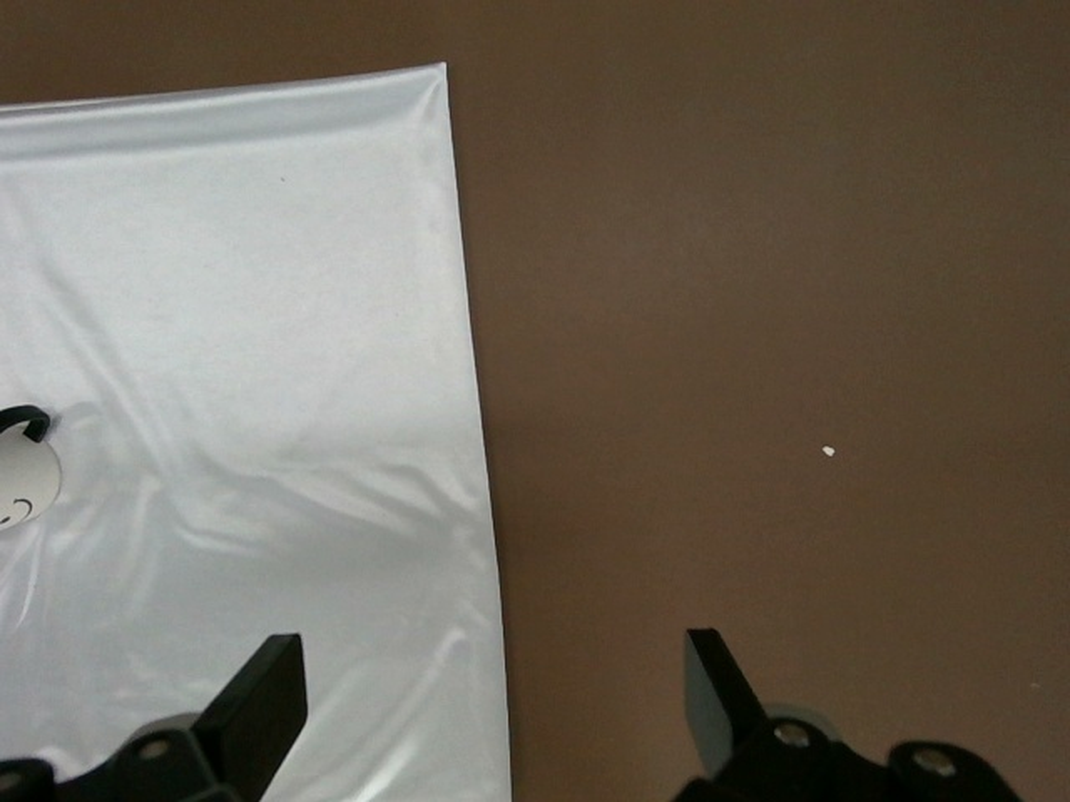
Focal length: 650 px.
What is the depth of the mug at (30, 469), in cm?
58.0
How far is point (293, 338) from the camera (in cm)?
56.4
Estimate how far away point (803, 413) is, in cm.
55.9
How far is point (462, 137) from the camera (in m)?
0.54
